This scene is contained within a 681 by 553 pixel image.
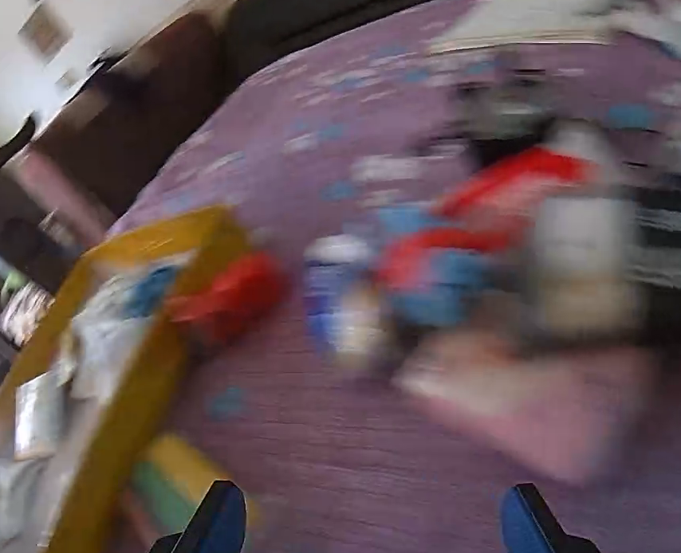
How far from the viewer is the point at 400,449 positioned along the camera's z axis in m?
0.19

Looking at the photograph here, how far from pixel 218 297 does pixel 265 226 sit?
112 mm

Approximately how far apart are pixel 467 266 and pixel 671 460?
0.323 feet

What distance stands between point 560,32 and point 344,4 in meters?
1.29

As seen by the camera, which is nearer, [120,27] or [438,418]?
[438,418]

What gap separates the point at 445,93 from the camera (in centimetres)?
39.3

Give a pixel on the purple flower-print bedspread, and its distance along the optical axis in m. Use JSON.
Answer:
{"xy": [379, 449], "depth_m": 0.193}

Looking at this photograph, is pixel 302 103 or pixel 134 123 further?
pixel 134 123

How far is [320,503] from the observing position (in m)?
0.19

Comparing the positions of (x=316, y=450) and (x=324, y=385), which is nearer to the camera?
(x=316, y=450)

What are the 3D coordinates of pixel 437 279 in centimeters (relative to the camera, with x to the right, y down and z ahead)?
(3.4, 0.1, 17.2)

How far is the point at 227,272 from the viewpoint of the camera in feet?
0.94

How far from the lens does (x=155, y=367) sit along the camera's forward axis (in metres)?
0.28

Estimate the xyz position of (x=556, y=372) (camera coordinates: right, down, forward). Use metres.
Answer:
(0.072, 0.030, 0.149)

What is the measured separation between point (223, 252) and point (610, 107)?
280 millimetres

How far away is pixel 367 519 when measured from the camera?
0.564 ft

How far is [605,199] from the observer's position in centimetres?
15.1

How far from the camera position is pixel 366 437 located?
0.655 ft
